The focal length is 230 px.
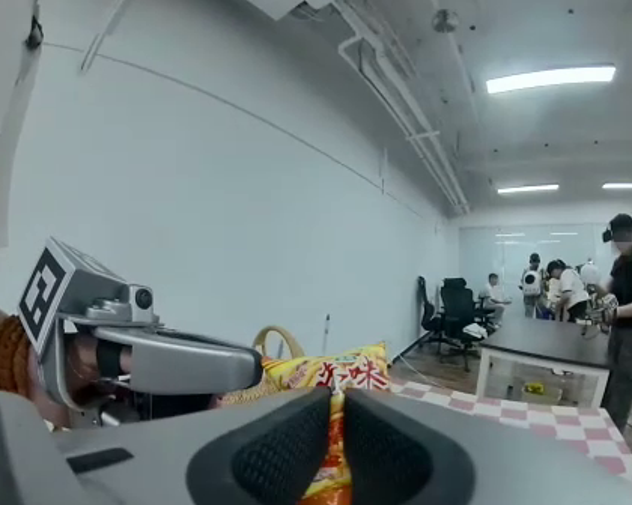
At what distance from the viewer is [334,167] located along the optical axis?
179.7 centimetres

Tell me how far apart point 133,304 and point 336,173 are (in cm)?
180.3

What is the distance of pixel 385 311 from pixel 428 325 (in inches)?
46.99

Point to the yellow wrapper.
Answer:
[315,373]

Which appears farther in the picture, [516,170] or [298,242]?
[516,170]

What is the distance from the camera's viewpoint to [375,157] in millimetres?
2303

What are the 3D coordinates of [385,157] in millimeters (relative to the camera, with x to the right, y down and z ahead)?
(802, -1137, 2488)

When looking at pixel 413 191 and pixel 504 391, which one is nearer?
pixel 504 391

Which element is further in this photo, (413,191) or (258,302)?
(413,191)

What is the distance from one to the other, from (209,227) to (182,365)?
1.072 metres

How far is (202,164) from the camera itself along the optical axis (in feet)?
3.453

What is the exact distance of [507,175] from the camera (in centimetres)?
367.5

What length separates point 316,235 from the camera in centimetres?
161.2

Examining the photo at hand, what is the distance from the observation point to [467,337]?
220.5cm

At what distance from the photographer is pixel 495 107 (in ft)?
7.805

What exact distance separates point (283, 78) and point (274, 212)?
1.001 meters

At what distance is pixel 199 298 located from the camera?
101.9 cm

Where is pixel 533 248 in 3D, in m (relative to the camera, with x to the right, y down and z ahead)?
(4.404, -0.159, 3.426)
